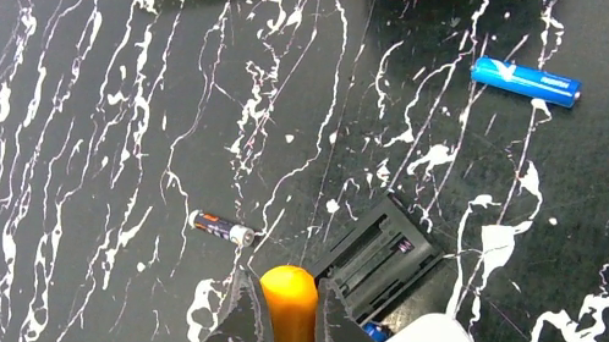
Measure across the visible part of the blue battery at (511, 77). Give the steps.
Physical span ≈ 4.4 cm
Endpoints: (472, 67), (578, 95)
Span in the image = sqrt((578 - 472)^2 + (95 - 67)^2) = 110 px
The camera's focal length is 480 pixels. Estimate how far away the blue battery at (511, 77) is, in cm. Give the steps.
Distance from the camera = focal length * physical span / span in the image = 480 * 4.4 / 110 = 19.2 cm
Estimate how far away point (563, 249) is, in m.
0.18
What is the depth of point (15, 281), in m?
0.37
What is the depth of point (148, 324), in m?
0.29
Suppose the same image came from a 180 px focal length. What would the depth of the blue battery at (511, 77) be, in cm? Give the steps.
Distance from the camera = focal length * physical span / span in the image = 180 * 4.4 / 110 = 7.2 cm
